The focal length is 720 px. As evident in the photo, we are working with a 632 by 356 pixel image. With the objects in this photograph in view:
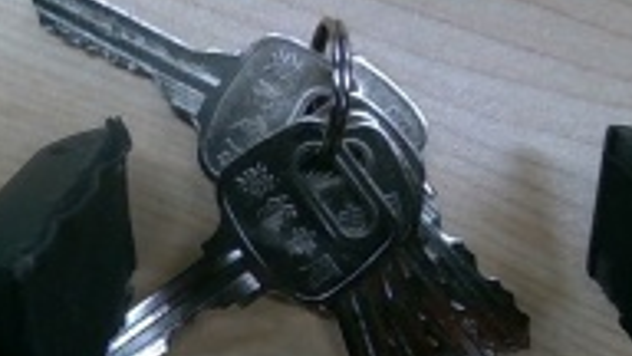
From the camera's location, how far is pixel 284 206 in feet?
0.339

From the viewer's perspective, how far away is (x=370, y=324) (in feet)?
0.351

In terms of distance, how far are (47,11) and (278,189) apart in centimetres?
4.5

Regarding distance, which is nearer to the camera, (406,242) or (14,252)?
(14,252)

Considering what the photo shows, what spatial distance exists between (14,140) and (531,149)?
0.080 meters

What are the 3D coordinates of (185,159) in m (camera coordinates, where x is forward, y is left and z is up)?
(0.109, 0.020, 0.003)

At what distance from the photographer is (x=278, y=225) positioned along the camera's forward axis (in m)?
0.103

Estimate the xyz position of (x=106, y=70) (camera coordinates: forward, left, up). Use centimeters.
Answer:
(10.9, 3.2, 1.7)

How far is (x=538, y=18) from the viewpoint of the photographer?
114 millimetres

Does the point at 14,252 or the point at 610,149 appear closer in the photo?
the point at 14,252

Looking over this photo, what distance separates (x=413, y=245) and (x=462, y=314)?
1.3cm

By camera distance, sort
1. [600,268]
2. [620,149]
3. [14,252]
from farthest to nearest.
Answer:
[600,268]
[620,149]
[14,252]

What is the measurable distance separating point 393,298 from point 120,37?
5.7 centimetres

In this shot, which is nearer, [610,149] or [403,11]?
[610,149]

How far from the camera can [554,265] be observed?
0.372 feet

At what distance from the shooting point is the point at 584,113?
4.51 inches

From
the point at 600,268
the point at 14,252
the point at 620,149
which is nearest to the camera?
the point at 14,252

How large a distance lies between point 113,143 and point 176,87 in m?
0.017

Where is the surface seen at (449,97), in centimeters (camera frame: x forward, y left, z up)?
(11.3, -2.1, 1.3)

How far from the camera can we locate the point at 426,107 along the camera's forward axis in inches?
4.43

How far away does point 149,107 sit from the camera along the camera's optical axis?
109mm

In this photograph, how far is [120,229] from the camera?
87 mm
